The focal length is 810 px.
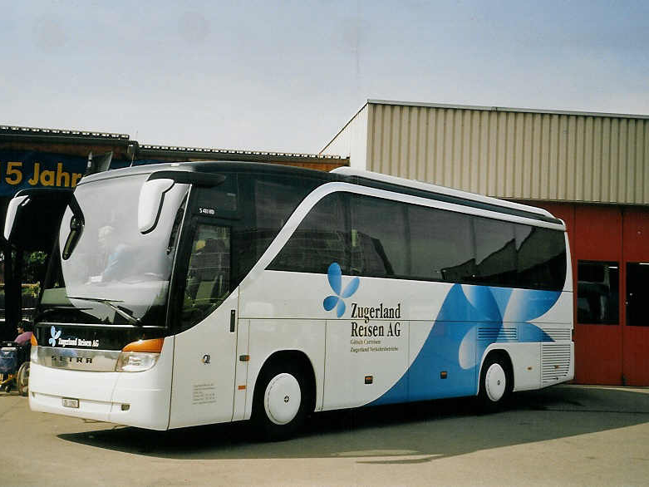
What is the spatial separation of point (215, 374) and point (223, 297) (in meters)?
0.85

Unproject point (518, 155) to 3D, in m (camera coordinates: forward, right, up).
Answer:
(18.83, 4.53, 2.04)

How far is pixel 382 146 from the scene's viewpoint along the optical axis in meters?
18.3

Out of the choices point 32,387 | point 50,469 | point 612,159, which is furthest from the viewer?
point 612,159

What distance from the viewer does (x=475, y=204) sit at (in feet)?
45.4

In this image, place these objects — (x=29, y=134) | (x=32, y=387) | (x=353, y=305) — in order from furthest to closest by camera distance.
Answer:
(x=29, y=134) → (x=353, y=305) → (x=32, y=387)

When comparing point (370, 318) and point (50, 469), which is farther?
point (370, 318)

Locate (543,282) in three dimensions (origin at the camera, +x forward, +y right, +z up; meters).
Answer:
(15.14, 4.11, -0.72)

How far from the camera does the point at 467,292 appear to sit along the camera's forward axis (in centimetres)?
1322

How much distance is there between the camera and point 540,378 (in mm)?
15071

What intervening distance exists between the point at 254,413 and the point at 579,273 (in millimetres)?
11809

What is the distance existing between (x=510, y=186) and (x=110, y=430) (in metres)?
11.7

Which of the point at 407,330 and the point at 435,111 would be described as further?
the point at 435,111

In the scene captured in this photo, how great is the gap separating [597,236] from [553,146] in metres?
2.37

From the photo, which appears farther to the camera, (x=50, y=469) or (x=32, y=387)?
(x=32, y=387)

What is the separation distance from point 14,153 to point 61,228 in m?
7.26

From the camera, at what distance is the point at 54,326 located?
905 cm

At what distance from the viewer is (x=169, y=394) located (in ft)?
27.5

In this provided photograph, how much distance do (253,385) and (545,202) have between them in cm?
1170

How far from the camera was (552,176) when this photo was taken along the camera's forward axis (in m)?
18.9

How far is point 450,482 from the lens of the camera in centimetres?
771

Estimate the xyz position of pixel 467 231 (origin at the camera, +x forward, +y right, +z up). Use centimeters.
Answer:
(1342, 237, 20)

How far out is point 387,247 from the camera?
1158 centimetres
